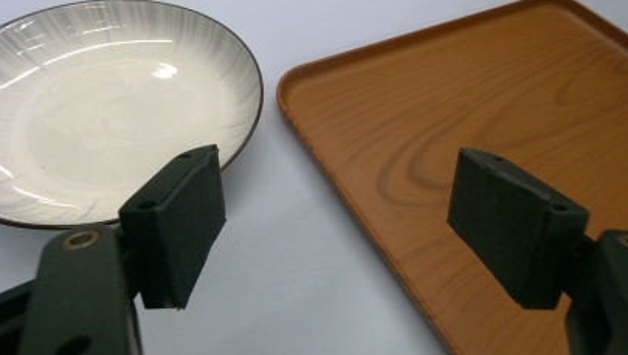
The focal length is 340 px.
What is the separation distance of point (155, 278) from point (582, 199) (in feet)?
0.916

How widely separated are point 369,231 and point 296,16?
0.218 meters

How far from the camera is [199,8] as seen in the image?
0.298 meters

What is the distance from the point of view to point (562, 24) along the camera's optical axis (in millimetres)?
362

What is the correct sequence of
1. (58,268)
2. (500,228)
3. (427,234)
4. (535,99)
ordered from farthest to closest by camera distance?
(535,99), (427,234), (500,228), (58,268)

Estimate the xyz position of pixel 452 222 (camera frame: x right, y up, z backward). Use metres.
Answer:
(0.045, -0.015, -0.110)

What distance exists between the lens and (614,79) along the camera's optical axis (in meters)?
0.321

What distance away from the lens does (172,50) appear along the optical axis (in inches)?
9.89

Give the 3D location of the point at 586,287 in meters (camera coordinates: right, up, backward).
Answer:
(0.057, -0.023, -0.069)

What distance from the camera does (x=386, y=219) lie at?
20.8 cm

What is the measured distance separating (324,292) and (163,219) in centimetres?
12.8

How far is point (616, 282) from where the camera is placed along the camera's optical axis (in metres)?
0.058

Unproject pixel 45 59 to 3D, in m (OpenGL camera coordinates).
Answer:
(-0.184, 0.081, -0.229)

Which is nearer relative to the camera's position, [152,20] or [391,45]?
[152,20]

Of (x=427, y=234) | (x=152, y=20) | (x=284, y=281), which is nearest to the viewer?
(x=284, y=281)

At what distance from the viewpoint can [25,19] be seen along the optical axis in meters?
0.222

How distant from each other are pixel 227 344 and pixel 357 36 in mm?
264

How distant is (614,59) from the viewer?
0.340 meters

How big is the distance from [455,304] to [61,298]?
0.605 feet

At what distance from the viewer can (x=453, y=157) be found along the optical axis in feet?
0.794

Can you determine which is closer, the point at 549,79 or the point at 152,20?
the point at 152,20

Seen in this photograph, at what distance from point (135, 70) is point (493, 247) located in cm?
25.2

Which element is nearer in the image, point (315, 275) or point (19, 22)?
point (315, 275)
